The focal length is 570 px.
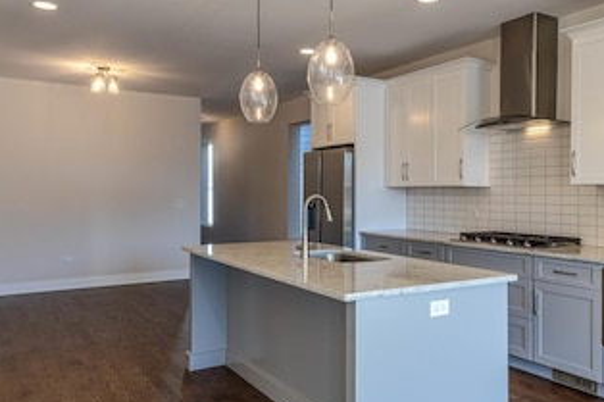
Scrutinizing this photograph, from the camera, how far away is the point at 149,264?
26.0 feet

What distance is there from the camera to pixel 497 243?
13.4 ft

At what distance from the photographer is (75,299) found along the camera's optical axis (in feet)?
22.3

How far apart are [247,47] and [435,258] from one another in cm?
251

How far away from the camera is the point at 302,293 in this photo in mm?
3264

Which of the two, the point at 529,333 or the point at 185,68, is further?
the point at 185,68

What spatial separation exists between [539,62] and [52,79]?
18.1 ft

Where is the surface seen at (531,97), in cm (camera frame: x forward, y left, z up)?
(398, -167, 75)

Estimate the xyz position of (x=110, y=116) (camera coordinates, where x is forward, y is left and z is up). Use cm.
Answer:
(763, 238, 108)

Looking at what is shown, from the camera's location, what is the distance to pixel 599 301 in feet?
10.8

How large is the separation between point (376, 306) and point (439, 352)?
427mm

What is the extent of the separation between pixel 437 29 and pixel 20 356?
4.11 meters

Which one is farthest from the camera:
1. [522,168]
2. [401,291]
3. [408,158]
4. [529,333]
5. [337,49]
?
[408,158]

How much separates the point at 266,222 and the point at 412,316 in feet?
21.2

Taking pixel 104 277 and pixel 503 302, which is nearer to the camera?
pixel 503 302

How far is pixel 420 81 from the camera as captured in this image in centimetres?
512

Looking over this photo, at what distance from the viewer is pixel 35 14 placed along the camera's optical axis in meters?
4.50

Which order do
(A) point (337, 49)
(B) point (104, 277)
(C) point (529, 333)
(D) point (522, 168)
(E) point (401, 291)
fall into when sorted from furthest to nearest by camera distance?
(B) point (104, 277) > (D) point (522, 168) > (C) point (529, 333) > (A) point (337, 49) > (E) point (401, 291)

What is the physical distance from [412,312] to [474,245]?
1.86m

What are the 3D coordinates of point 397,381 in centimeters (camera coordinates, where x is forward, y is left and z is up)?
(241, -41, -77)

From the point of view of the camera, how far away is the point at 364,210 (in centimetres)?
553

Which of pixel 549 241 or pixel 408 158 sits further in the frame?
pixel 408 158

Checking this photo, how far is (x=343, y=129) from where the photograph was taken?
5.68 metres
